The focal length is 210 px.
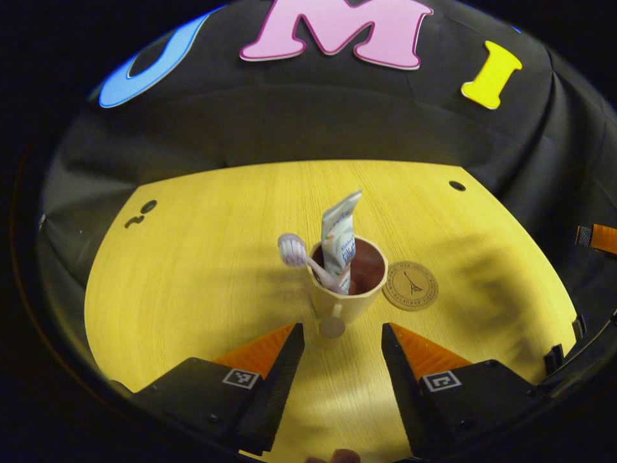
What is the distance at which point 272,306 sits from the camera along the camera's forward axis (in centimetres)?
25.3

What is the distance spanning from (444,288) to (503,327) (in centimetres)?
14.4

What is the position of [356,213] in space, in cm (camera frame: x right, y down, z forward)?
(9.1, -4.1, 38.7)

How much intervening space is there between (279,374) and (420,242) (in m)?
0.34

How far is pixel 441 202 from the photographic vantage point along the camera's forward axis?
413 millimetres

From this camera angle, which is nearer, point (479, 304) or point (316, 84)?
point (479, 304)

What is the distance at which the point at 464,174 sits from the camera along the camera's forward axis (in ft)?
1.75

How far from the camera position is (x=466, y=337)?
0.18 meters

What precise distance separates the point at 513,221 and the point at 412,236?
38.0 cm

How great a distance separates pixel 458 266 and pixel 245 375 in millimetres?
357

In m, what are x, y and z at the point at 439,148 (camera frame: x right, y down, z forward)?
(0.360, -0.280, 0.457)

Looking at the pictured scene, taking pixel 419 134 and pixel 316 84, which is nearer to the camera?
pixel 316 84

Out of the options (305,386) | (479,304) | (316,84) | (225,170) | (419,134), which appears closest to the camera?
(305,386)

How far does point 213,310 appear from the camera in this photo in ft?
0.81

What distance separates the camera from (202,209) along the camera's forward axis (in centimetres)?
40.7

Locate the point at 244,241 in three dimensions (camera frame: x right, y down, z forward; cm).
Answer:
(-10.9, 1.8, 33.7)

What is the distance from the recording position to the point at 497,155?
17.28 inches

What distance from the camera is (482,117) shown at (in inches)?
13.14

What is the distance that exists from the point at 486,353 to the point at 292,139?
0.60 meters

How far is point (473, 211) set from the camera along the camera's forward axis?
15.31 inches

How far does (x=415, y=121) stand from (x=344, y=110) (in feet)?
0.60

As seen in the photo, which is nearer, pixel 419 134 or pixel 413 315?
pixel 413 315

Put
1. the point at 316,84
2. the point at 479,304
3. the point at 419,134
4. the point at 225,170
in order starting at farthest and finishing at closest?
1. the point at 225,170
2. the point at 419,134
3. the point at 316,84
4. the point at 479,304
